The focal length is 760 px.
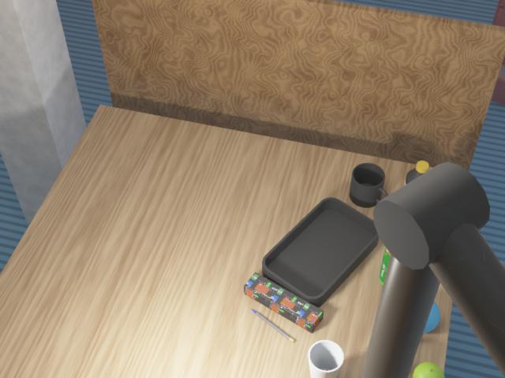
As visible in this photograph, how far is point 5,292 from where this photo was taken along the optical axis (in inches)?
72.03

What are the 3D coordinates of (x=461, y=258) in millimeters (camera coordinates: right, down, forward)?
(266, 89, 969)

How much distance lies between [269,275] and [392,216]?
848mm

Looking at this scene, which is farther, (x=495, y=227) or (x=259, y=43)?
(x=495, y=227)

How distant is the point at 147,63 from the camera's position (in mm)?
2206

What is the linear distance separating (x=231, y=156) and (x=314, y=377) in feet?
2.36

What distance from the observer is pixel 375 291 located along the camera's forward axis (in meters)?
1.82

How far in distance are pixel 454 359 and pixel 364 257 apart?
0.96 metres

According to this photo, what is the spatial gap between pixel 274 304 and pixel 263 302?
0.04 m

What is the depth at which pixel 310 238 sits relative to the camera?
1.93m

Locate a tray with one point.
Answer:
[321, 251]

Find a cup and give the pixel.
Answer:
(325, 359)

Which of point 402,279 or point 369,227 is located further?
point 369,227

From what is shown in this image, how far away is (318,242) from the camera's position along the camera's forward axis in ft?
6.28

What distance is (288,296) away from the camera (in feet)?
5.82

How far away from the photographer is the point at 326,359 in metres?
1.67

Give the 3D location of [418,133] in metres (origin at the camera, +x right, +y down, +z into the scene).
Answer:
(0.462, -0.155, 2.126)

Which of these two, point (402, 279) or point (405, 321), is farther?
point (405, 321)

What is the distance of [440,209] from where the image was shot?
38.19 inches
